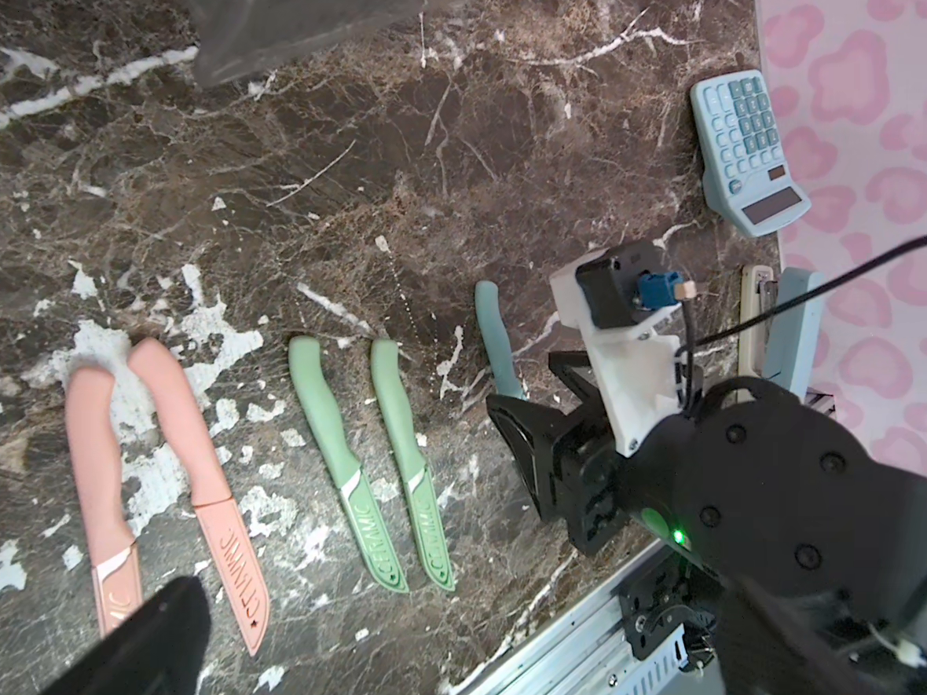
the mint green fruit knife seen at (426, 527) approach depth from the gripper tips (centimeters): 19
the mint green fruit knife seen at (426, 527) lateral offset from the gripper axis (centimeters): 2 left
